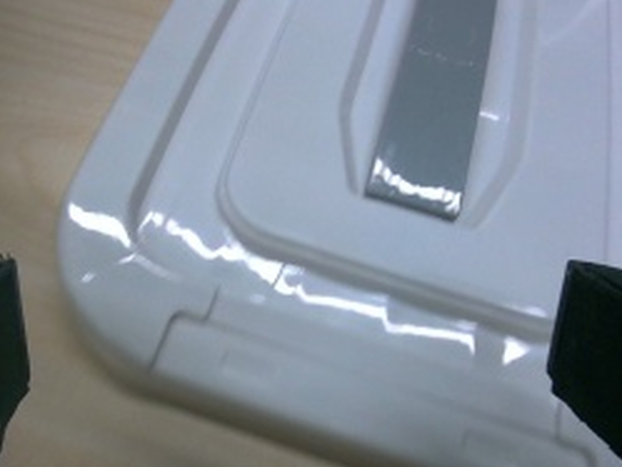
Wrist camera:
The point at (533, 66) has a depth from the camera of 18 cm.
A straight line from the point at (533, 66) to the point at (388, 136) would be 6 cm long.
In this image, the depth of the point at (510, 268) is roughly 14 cm.
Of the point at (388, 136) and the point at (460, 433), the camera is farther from the point at (388, 136).
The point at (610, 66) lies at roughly 19 cm from the camera.
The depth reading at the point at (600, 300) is 8 cm.
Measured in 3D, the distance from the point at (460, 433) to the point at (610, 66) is 13 cm.
